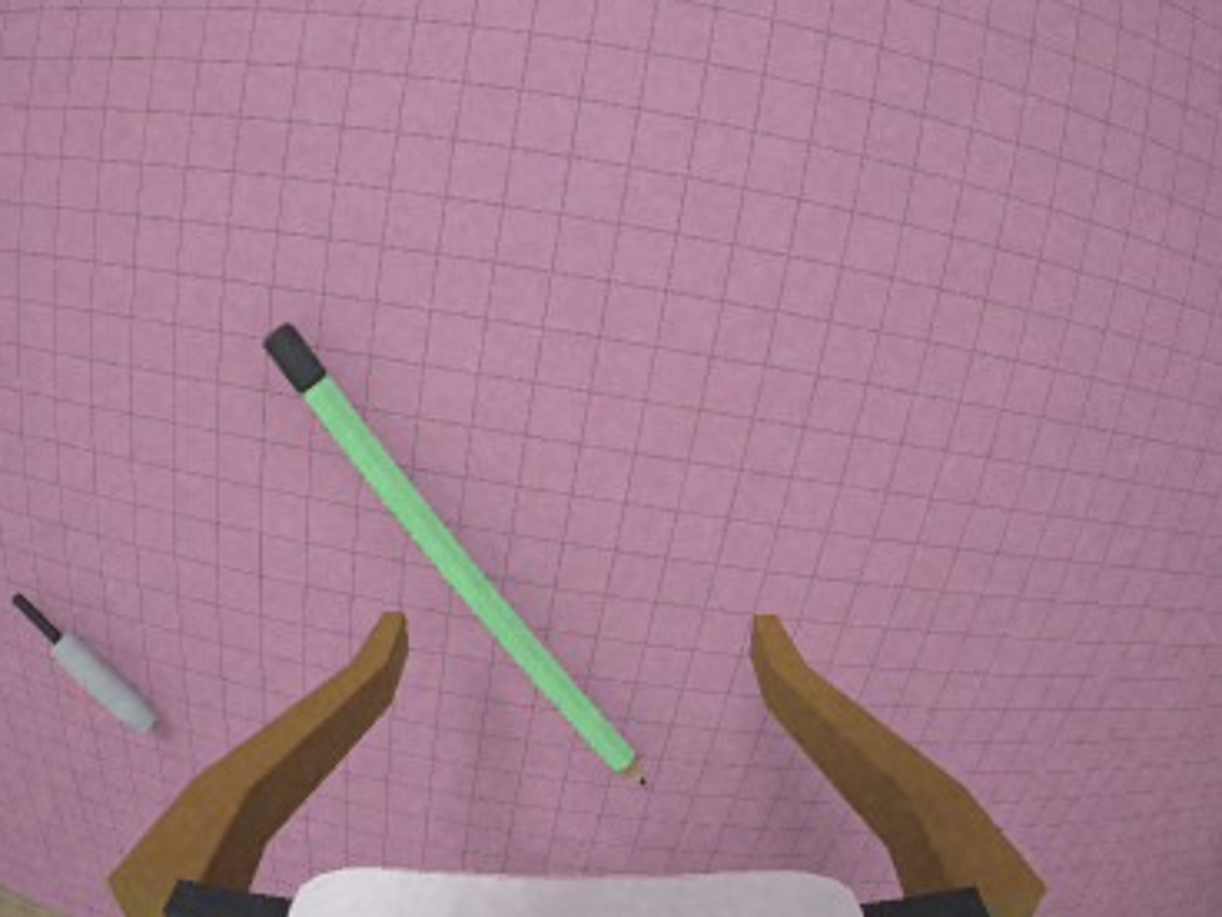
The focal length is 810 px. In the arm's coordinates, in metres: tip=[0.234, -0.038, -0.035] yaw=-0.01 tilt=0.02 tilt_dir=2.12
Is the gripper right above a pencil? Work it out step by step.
Pencil: pixel (443, 546)
Spot straight below the gripper: (581, 550)
Gap right in the picture ~ -0.030 m
Gap up in the picture ~ 0.004 m
Picture right, in the arm's axes = (cos(yaw), sin(yaw)) = (cos(-0.01), sin(-0.01)) = (1.000, -0.010)
Picture up, in the arm's axes = (-sin(yaw), cos(yaw)) = (0.010, 1.000)
Move = gap right * picture right + gap up * picture up = -0.030 * (1.000, -0.010) + 0.004 * (0.010, 1.000) = (-0.030, 0.004) m
Target = tip + move = (0.234, -0.038) + (-0.030, 0.004) = (0.204, -0.034) m
Distance to move = sqrt((-0.030)**2 + 0.004**2) = 0.030 m
Lined up (within 0.02 m)? 0.030 >= 0.02, so no
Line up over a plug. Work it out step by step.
Plug: pixel (94, 672)
Spot straight below the gripper: (581, 550)
Gap right in the picture ~ -0.132 m
Gap up in the picture ~ -0.041 m
Picture right, in the arm's axes = (cos(yaw), sin(yaw)) = (cos(-0.01), sin(-0.01)) = (1.000, -0.010)
Picture up, in the arm's axes = (-sin(yaw), cos(yaw)) = (0.010, 1.000)
Move = gap right * picture right + gap up * picture up = -0.132 * (1.000, -0.010) + (-0.041) * (0.010, 1.000) = (-0.132, -0.040) m
Target = tip + move = (0.234, -0.038) + (-0.132, -0.040) = (0.102, -0.078) m
Distance to move = sqrt((-0.132)**2 + (-0.040)**2) = 0.138 m
Lined up already (within 0.02 m)? 0.138 >= 0.02, so no
